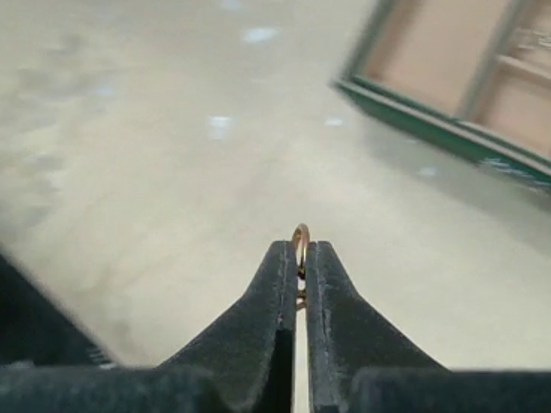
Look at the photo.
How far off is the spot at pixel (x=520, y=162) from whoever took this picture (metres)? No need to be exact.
About 0.32 metres
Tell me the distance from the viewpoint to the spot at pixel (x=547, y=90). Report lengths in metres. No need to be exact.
About 0.33 metres
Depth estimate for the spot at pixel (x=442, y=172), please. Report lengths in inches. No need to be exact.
About 16 inches
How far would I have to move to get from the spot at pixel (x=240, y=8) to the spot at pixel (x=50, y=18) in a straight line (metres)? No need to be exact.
About 0.17 metres
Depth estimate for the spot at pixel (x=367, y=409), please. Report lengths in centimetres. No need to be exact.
About 3 centimetres
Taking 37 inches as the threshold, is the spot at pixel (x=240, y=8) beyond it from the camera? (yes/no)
No
